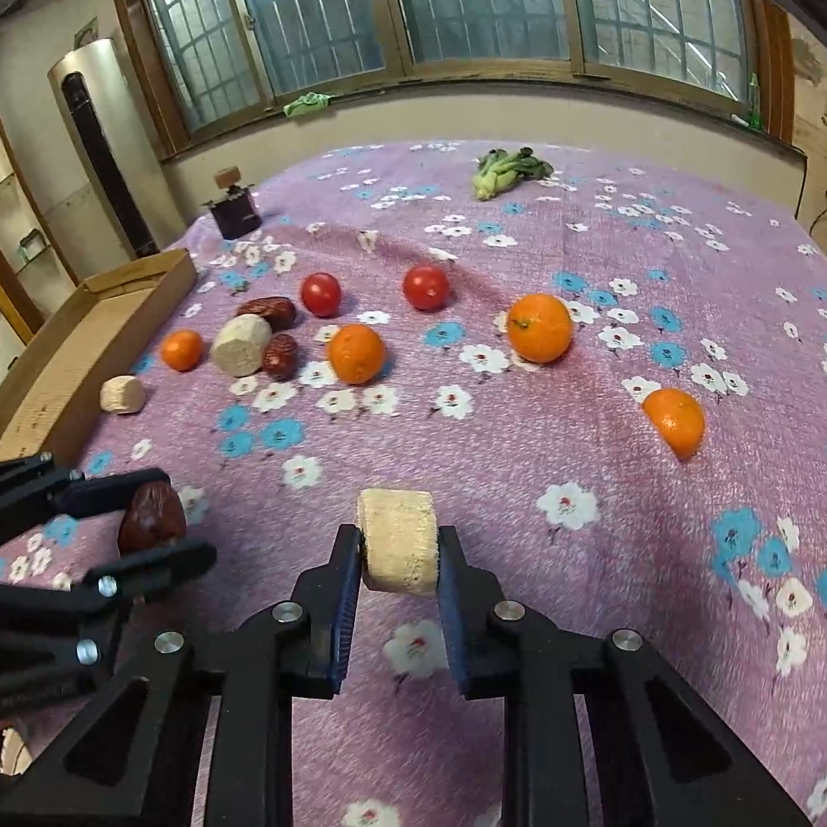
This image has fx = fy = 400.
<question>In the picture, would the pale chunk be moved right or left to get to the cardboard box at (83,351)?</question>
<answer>left</answer>
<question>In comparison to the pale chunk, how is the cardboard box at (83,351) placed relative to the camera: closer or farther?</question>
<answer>farther</answer>
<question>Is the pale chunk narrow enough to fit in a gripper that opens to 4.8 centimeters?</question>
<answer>Yes.</answer>
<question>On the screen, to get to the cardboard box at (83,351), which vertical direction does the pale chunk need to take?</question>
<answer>up</answer>
